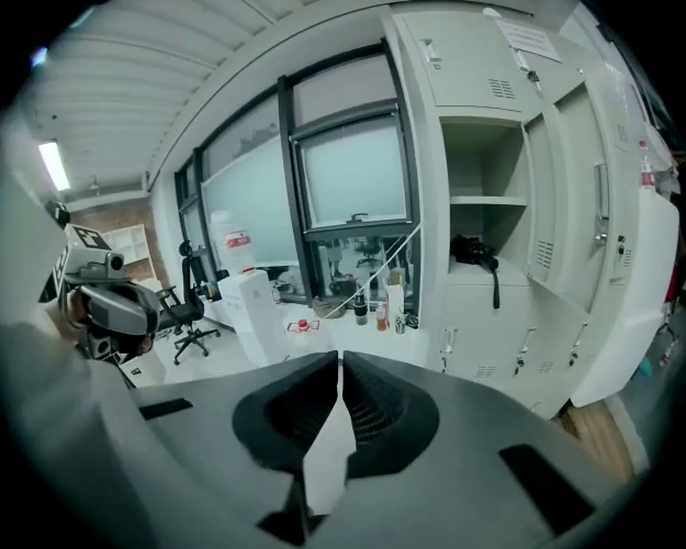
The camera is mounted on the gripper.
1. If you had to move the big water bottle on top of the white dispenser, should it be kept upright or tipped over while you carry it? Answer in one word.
Upright
2. The spot at 207,369 and the point @ 474,253: which of them is farther from the lens? Answer in a sentence.
It would be the spot at 207,369.
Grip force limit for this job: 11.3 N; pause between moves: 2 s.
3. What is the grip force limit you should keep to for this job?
The grip force limit is 11.3 N.
4. I want to know how far the spot at 218,176 is from the point @ 474,253. Answer in a sentence.
It's about 257 centimetres.
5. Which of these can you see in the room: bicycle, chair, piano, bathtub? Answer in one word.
Chair
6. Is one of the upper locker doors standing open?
Yes, an upper locker door is open, showing the shelves inside.
7. For this image, determine the depth of the spot at 457,305. Tell me briefly.
About 43 centimetres from the camera.
8. Does the spot at 218,176 or the spot at 214,267 sit farther from the camera? Answer in a sentence.
That would be the spot at 214,267.
